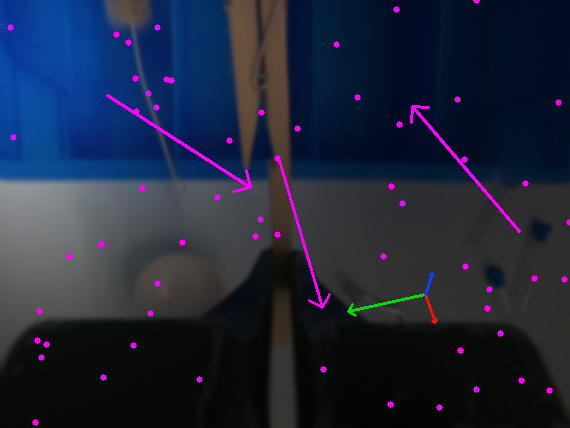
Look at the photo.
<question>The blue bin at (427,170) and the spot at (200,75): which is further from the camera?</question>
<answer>The spot at (200,75).</answer>
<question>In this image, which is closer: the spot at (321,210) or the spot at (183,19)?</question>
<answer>The spot at (183,19).</answer>
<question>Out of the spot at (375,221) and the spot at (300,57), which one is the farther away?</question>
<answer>The spot at (375,221).</answer>
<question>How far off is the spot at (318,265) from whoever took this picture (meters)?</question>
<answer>0.289 m.</answer>
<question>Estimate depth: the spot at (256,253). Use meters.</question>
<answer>0.279 m.</answer>
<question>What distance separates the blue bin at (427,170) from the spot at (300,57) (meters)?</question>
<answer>0.117 m.</answer>
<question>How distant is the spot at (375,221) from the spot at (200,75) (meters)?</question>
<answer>0.179 m.</answer>
